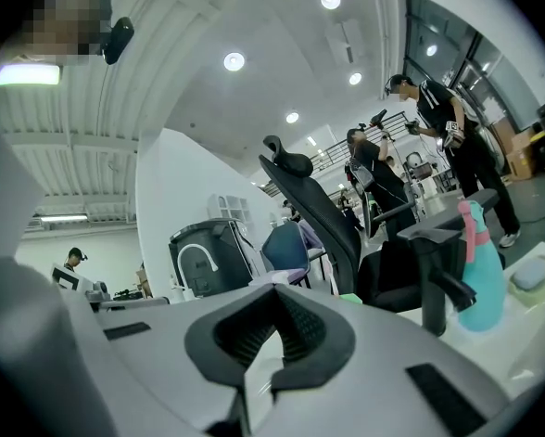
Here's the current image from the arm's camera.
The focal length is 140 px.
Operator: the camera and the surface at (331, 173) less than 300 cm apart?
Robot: nope
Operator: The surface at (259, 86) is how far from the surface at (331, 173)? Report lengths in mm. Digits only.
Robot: 4054
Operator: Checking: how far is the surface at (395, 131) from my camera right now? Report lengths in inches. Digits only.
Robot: 142.9
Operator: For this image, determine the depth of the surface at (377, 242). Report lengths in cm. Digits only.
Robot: 204.1
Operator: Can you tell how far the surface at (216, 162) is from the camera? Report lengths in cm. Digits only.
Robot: 317.5
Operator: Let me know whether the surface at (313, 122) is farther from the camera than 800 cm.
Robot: nope
